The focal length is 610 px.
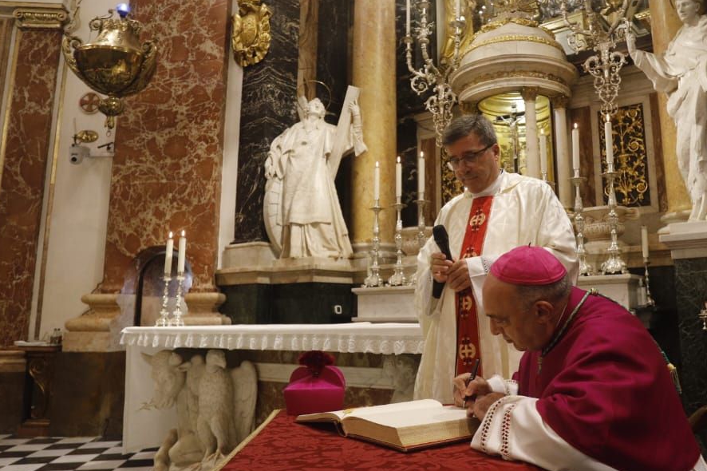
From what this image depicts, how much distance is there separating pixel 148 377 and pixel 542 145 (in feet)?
14.8

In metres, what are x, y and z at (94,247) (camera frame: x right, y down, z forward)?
(-3.14, 0.12, 8.29)

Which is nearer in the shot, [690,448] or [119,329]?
[690,448]

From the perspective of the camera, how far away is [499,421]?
1.38m

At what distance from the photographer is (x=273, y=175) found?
678 centimetres

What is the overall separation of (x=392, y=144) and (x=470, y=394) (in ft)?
18.8

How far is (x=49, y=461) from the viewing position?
20.5ft

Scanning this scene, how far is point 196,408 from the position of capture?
508 cm

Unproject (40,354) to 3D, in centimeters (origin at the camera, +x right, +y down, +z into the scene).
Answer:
(-347, 131, 776)

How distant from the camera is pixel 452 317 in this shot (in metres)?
2.78

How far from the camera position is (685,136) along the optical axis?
3846 millimetres

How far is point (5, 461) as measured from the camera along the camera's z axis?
251 inches

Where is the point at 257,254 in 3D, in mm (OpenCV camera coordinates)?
(-971, 177, 6779)

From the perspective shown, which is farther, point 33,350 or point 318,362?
point 33,350

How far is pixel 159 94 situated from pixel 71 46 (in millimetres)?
1172

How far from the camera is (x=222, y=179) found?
283 inches

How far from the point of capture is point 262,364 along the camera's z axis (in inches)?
199

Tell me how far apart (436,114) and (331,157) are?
1256 millimetres

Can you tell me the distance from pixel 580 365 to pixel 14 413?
8.14 metres

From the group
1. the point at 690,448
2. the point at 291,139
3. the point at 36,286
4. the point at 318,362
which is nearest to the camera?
the point at 690,448

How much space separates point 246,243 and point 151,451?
2166 millimetres

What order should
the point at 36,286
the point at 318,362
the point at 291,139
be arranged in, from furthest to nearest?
the point at 36,286 → the point at 291,139 → the point at 318,362
